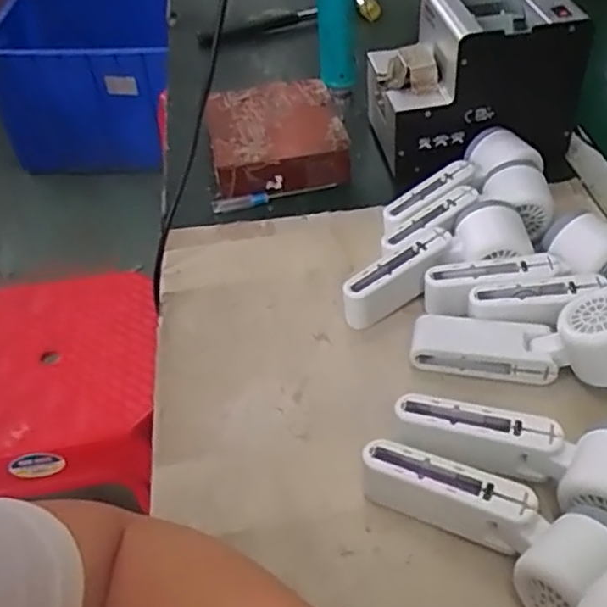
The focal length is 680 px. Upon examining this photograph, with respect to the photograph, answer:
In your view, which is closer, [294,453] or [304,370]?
[294,453]

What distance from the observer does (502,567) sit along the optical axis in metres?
0.388

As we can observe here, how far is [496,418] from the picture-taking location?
42.1cm

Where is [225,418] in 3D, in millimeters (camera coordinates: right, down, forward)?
(-53, 80, 482)

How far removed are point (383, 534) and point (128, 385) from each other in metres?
0.506

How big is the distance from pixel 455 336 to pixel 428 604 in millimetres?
191

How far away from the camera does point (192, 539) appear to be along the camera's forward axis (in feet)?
1.136

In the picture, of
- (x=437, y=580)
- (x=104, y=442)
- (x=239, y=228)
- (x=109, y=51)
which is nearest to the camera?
(x=437, y=580)

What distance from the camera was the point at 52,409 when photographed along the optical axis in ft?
2.790

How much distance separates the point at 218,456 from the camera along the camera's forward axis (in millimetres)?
464

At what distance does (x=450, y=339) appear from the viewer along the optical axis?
49.7 cm

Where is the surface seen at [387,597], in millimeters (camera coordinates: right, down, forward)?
(49, 167, 389)

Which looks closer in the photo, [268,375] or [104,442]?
[268,375]

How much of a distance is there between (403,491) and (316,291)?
191 millimetres

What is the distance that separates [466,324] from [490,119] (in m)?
0.229

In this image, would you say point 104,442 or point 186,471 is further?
point 104,442

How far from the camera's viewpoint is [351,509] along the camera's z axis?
1.395ft

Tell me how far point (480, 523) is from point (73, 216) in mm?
1745

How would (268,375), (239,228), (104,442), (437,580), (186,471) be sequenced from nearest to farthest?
(437,580) → (186,471) → (268,375) → (239,228) → (104,442)

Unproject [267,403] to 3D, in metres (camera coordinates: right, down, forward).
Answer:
(-0.025, 0.071, 0.489)

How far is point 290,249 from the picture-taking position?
1.964 ft

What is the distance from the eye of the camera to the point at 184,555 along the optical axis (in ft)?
1.112

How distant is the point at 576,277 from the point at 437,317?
0.110 meters
